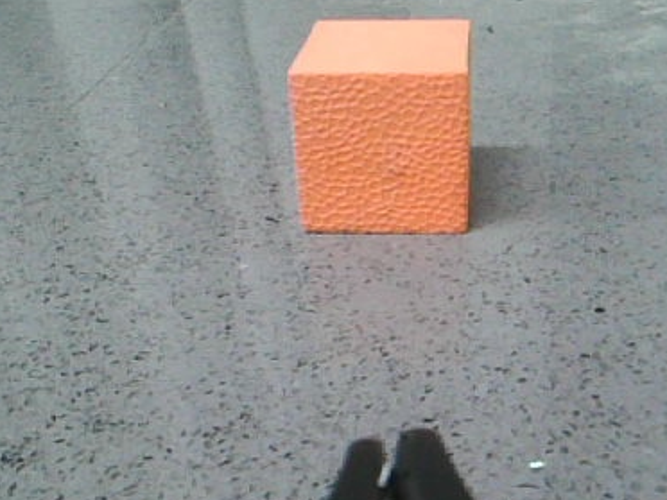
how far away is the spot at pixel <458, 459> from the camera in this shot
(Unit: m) 0.213
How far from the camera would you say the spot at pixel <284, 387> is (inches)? 9.5
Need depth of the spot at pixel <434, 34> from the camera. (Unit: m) 0.322
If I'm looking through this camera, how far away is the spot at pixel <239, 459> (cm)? 21.9
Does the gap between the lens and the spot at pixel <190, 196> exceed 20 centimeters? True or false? True.
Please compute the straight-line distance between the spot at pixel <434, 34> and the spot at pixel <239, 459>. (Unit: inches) 7.0
